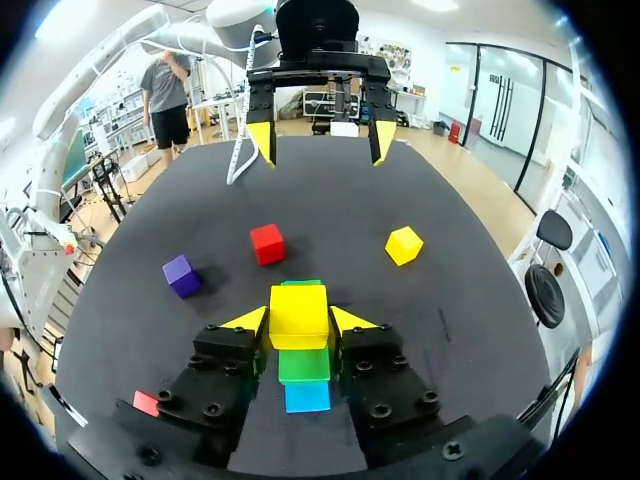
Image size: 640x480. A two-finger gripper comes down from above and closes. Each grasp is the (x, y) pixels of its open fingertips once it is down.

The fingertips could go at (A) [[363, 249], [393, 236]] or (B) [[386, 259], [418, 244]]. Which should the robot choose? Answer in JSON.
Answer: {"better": "B", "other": "finger_hits_object"}

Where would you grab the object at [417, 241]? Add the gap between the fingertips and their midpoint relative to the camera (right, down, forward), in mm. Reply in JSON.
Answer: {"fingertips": [[376, 232], [426, 270]], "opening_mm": 81, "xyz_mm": [114, 22, 239]}

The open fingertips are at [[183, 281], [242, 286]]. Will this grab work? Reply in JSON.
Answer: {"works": false, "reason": "finger_hits_object"}

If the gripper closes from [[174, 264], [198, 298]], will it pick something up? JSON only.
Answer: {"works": true}

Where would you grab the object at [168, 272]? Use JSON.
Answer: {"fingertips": [[167, 292], [203, 268]]}

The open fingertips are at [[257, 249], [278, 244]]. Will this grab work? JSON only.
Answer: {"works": false, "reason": "too_narrow"}

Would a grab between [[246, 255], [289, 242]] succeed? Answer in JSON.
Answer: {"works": true}

